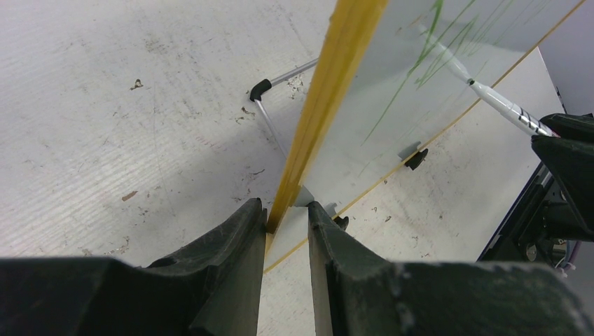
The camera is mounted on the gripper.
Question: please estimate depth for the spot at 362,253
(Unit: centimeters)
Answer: 8.2cm

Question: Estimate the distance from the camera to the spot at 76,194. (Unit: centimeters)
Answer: 22.5cm

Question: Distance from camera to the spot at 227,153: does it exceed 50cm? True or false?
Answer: false

